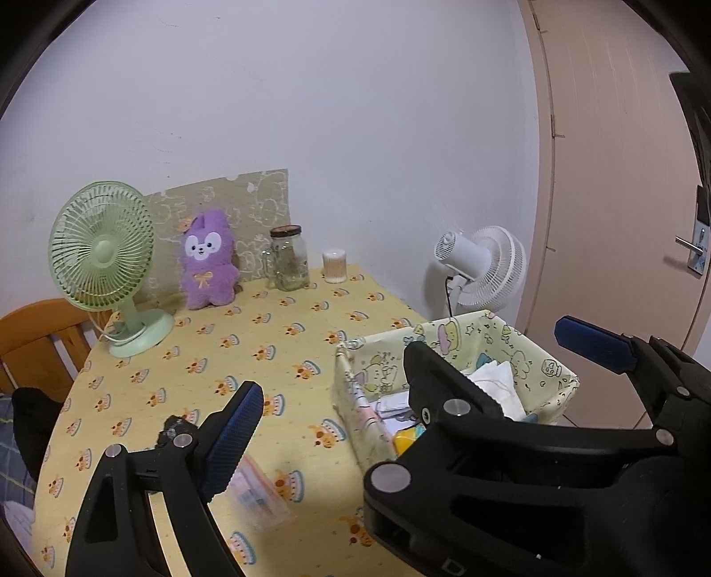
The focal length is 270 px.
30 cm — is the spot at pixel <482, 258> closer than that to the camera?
no
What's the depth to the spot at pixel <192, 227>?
I'd estimate 51.9 cm.
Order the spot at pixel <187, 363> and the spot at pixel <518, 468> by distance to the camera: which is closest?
Going with the spot at pixel <518, 468>.
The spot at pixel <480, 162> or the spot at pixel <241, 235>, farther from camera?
The spot at pixel <480, 162> is the more distant one.
